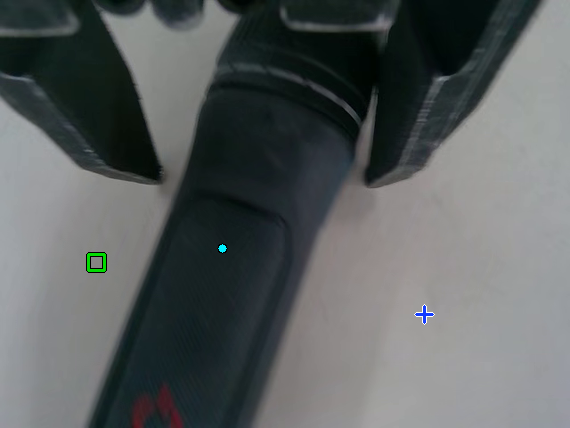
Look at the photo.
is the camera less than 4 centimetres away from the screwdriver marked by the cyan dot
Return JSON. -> {"answer": false}
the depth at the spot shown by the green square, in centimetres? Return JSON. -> {"answer_cm": 9.9}
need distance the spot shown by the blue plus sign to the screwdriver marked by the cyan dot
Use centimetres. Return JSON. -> {"answer_cm": 5.8}
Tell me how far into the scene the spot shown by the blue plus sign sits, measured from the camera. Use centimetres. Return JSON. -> {"answer_cm": 9.4}
